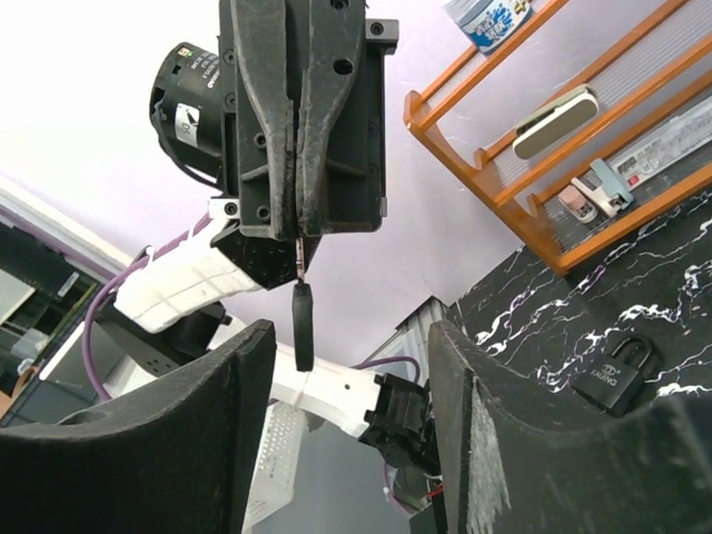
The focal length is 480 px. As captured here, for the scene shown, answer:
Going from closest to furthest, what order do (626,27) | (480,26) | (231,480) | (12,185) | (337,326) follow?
(231,480)
(480,26)
(626,27)
(12,185)
(337,326)

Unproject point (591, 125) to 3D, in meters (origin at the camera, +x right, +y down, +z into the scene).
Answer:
(0.259, -0.156, 0.519)

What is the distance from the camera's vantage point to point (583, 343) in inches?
21.84

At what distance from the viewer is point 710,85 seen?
608 millimetres

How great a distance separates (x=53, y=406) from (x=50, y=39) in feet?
7.25

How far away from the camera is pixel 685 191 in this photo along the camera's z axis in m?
0.54

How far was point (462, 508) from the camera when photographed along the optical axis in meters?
0.08

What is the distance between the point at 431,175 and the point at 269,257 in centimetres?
46.1

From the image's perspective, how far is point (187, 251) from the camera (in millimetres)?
401

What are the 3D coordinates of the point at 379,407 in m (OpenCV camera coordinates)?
(0.027, 0.158, 0.539)

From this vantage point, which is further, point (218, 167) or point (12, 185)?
point (12, 185)

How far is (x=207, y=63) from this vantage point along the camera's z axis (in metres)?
0.28

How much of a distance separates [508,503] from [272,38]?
7.09 inches

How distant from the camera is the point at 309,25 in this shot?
0.19m

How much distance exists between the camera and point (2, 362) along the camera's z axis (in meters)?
2.68

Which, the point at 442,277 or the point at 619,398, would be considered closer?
the point at 619,398

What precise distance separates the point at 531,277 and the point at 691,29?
1.173 feet
